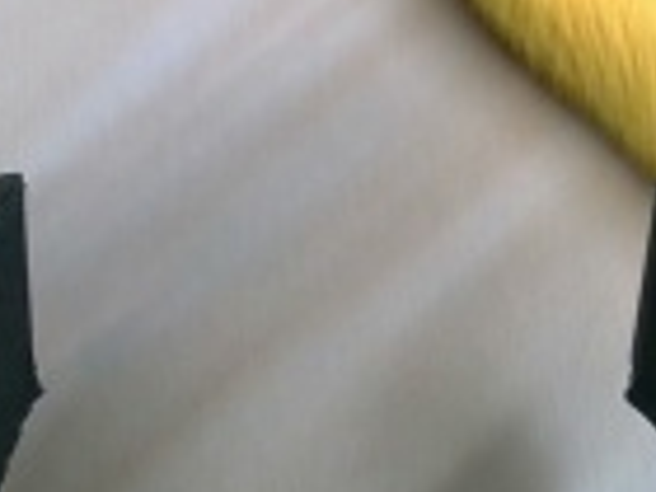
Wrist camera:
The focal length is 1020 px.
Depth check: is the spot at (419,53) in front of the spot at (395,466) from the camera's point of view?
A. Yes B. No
B

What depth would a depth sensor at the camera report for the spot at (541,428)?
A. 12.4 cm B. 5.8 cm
A

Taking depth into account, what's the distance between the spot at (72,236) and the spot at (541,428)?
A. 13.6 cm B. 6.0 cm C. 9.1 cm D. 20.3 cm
B

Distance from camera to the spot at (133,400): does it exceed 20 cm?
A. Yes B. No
B

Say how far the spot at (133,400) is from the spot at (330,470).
2.4 cm

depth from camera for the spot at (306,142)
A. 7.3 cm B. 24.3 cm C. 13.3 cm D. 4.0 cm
C

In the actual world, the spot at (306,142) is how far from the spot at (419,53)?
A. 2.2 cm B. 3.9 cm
A

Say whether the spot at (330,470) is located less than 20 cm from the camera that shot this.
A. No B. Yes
B

